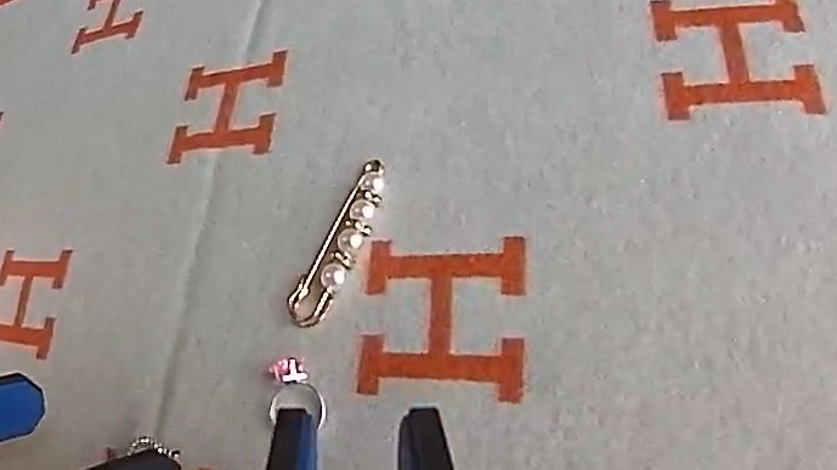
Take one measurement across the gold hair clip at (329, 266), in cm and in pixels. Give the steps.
Physical span ≈ 5.1 cm
Endpoints: (297, 324), (384, 170)
Apparent span = sqrt((384 - 297)^2 + (324 - 170)^2) = 177 px
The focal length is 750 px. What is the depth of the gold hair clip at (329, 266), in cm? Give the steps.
Distance = focal length * physical span / apparent span = 750 * 5.1 / 177 = 21.6 cm
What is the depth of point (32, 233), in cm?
29.0
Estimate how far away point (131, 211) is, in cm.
26.6
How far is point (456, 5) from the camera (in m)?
0.238
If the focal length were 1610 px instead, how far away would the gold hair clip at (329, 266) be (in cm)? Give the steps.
Distance = focal length * physical span / apparent span = 1610 * 5.1 / 177 = 46.4 cm
